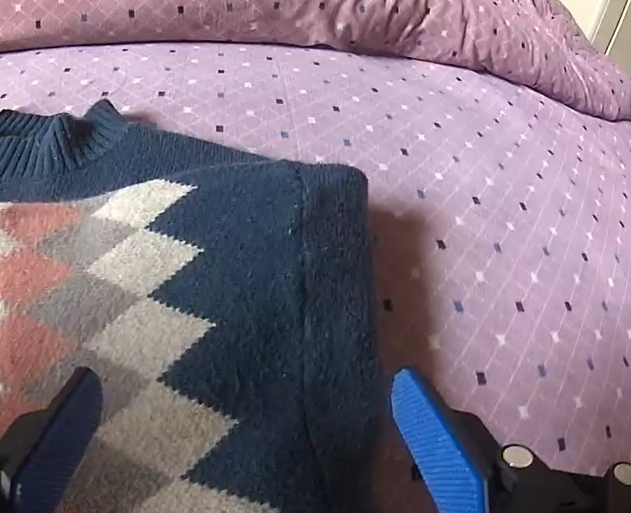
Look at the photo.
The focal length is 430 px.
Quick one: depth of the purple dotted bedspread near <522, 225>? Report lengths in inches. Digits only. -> 13.2
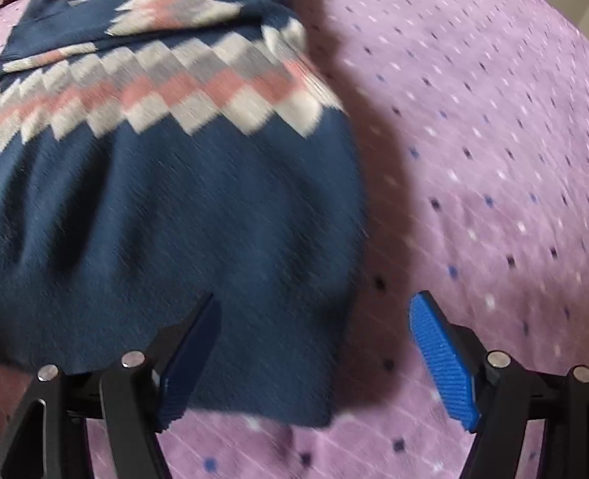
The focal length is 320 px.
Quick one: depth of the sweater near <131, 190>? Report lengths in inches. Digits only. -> 7.8
